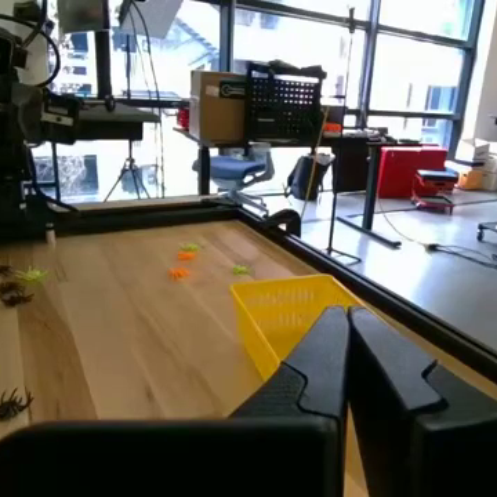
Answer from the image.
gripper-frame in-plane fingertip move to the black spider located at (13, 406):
left 23.5 cm / down 17.4 cm
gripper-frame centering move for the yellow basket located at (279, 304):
left 4.1 cm / down 15.8 cm
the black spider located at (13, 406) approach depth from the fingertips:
17.5 cm
